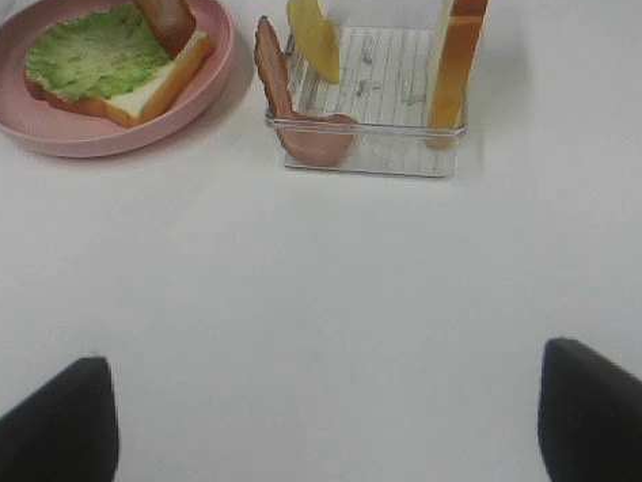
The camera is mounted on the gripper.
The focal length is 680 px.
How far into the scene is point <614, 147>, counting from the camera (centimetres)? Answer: 48.0
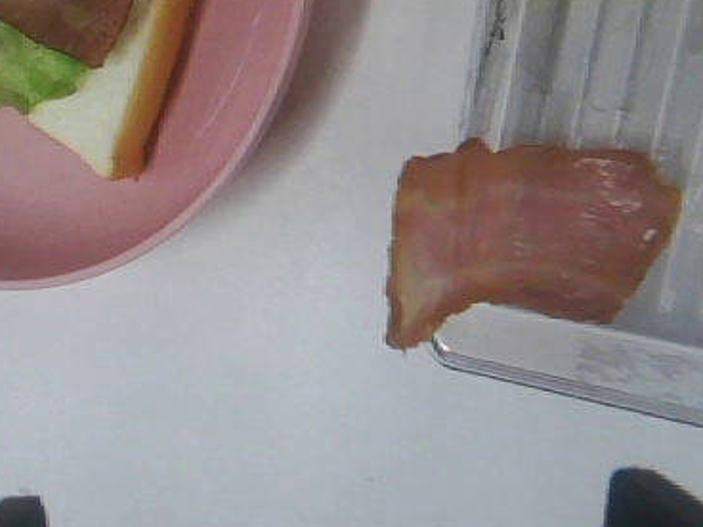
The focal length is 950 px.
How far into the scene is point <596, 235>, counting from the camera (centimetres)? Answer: 26.7
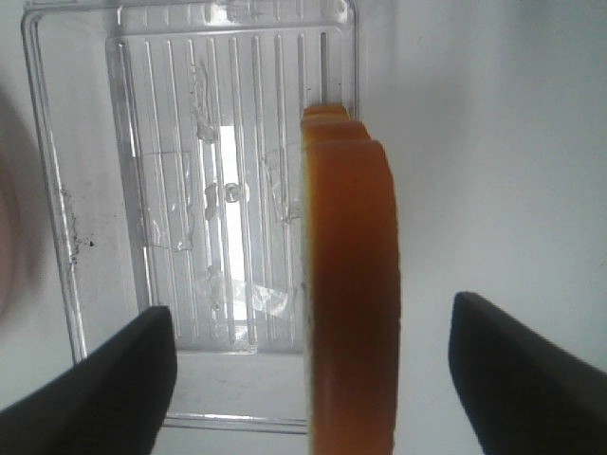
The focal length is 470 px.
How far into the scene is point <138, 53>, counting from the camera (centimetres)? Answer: 23.8
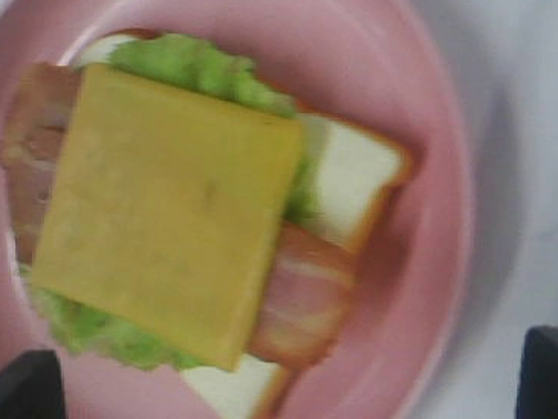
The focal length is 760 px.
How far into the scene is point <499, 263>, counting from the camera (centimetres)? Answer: 24.7
